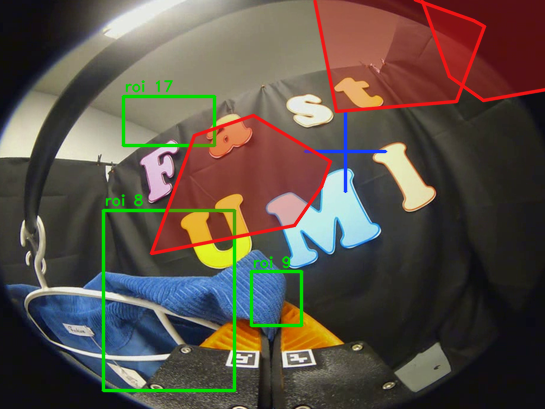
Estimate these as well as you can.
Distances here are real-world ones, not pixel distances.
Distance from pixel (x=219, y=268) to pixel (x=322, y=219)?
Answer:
462 mm.
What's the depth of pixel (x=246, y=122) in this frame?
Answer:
845 mm.
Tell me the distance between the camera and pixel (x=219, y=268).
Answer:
718 mm.
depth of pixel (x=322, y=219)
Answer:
651 mm.
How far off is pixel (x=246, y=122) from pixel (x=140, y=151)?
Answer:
754 mm.
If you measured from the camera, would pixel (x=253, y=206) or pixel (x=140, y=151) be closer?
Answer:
Pixel (x=253, y=206).
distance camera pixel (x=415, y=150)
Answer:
622 mm.
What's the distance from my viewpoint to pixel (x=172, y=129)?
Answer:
965 mm.
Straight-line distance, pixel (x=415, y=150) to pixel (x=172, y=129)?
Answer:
1301 mm.
